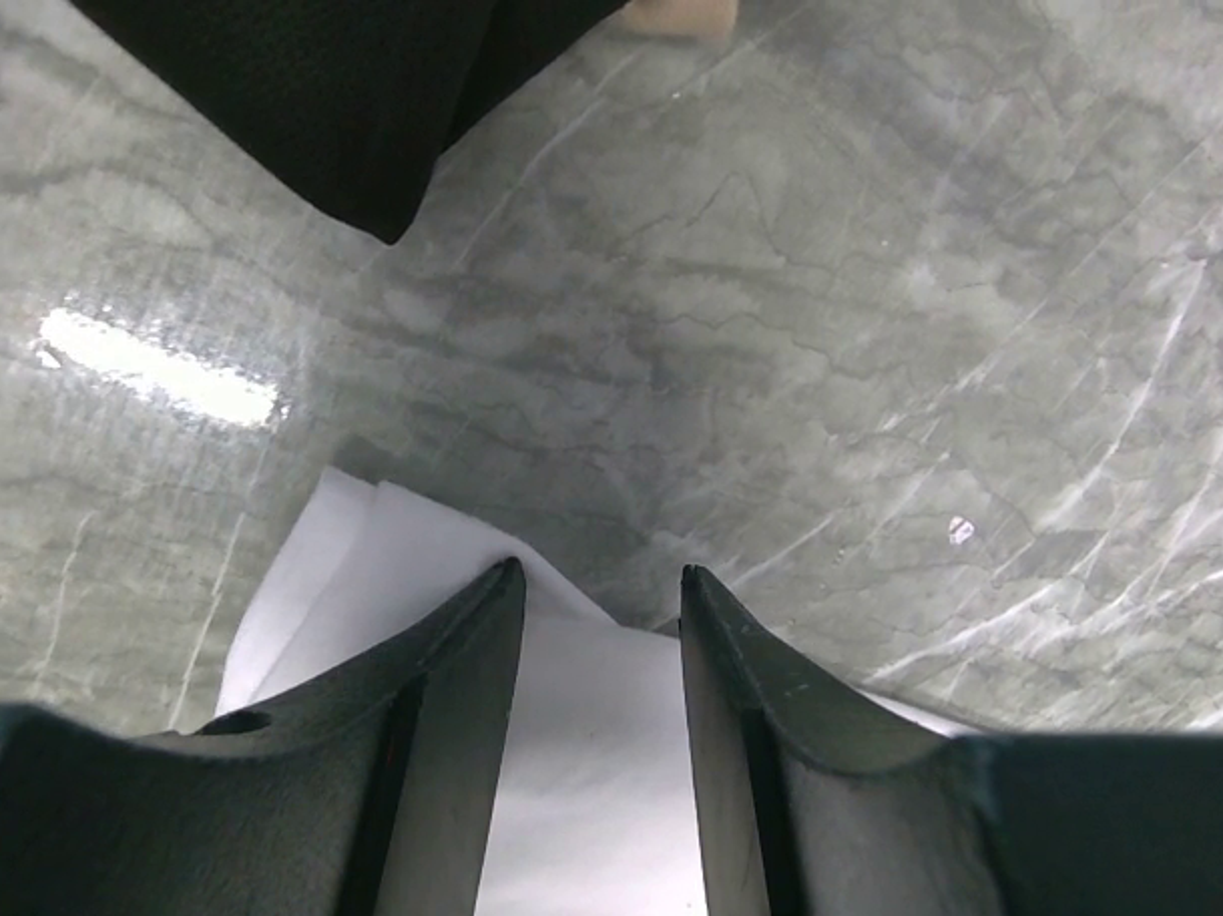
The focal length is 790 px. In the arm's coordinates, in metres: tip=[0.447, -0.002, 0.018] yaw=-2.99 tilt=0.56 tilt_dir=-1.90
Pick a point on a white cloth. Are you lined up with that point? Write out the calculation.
White cloth: pixel (591, 874)
Going straight down, the gripper lands at: (586, 562)
Error right in the picture ~ 0.000 m
Error up in the picture ~ -0.082 m
Picture right, in the arm's axes = (cos(yaw), sin(yaw)) = (cos(-2.99), sin(-2.99)) = (-0.989, -0.151)
Picture up, in the arm's axes = (-sin(yaw), cos(yaw)) = (0.151, -0.989)
Move = error right * picture right + error up * picture up = 0.000 * (-0.989, -0.151) + (-0.082) * (0.151, -0.989) = (-0.012, 0.081) m
Goal = tip + move = (0.447, -0.002) + (-0.012, 0.081) = (0.435, 0.079) m
Length of the move = sqrt((-0.012)**2 + 0.081**2) = 0.082 m
Lined up (within 0.02 m)? 0.082 >= 0.02, so no
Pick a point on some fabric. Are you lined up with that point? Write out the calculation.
Fabric: pixel (344, 99)
Going straight down, the gripper lands at: (586, 562)
Error right in the picture ~ -0.034 m
Error up in the picture ~ 0.080 m
Picture right, in the arm's axes = (cos(yaw), sin(yaw)) = (cos(-2.99), sin(-2.99)) = (-0.989, -0.151)
Picture up, in the arm's axes = (-sin(yaw), cos(yaw)) = (0.151, -0.989)
Move = error right * picture right + error up * picture up = -0.034 * (-0.989, -0.151) + 0.080 * (0.151, -0.989) = (0.046, -0.074) m
Goal = tip + move = (0.447, -0.002) + (0.046, -0.074) = (0.493, -0.076) m
Length of the move = sqrt(0.046**2 + (-0.074)**2) = 0.087 m
Lined up (within 0.02 m)? 0.087 >= 0.02, so no
